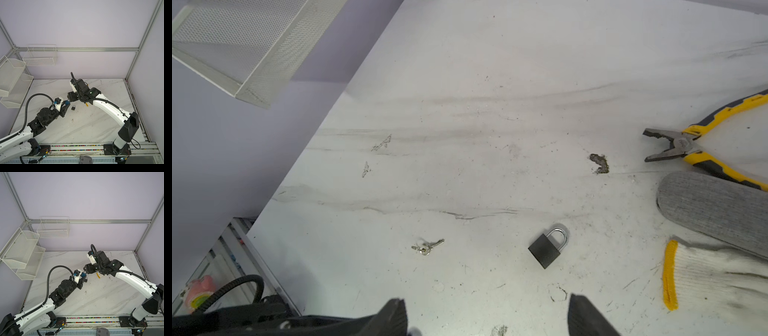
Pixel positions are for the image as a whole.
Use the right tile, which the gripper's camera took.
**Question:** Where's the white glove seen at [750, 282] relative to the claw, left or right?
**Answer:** right

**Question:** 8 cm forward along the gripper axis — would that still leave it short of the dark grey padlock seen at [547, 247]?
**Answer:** yes

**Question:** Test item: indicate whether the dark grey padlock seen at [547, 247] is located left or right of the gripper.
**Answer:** right

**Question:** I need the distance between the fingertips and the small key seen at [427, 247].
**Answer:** ~30.8 cm

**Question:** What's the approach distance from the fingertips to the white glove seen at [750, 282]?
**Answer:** ~11.3 cm

